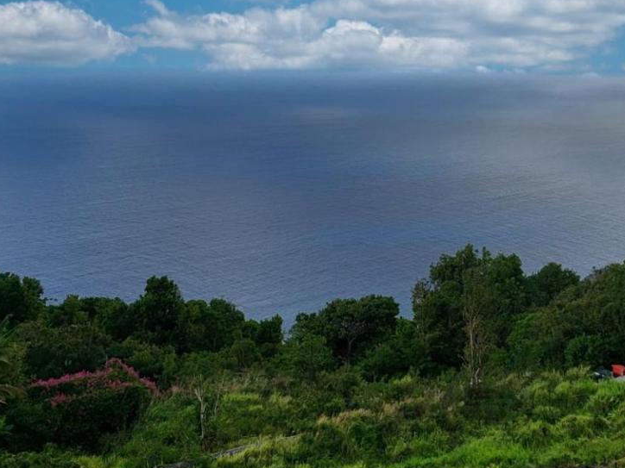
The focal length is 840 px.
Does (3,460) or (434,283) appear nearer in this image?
(3,460)

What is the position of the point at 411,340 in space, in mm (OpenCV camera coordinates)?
(3578, 3844, 30183)

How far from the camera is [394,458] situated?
12981 millimetres

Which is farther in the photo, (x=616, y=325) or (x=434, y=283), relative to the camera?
(x=434, y=283)

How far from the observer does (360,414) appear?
15343mm

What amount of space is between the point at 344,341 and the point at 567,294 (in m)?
9.87

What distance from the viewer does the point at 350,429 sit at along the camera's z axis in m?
14.0

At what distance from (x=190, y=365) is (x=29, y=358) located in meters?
4.74

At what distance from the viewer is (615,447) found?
11.9 m

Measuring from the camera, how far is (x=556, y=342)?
26717 mm

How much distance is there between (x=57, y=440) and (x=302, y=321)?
2151 centimetres

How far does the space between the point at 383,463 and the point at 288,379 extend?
8.99 m

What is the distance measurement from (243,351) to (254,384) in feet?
28.3

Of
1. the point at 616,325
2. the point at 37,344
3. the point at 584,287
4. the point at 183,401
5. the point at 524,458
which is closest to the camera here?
the point at 524,458

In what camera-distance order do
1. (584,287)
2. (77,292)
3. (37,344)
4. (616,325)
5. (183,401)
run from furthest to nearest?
1. (77,292)
2. (584,287)
3. (616,325)
4. (37,344)
5. (183,401)

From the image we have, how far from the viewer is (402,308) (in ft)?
193

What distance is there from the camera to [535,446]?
12.7 m

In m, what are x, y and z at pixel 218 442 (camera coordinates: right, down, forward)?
(-1.61, 3.62, 14.72)

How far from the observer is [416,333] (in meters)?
31.5

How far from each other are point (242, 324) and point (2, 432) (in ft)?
74.9

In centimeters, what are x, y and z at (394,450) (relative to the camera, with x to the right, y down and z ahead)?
(131, 345, 1329)

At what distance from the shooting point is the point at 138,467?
13216 mm
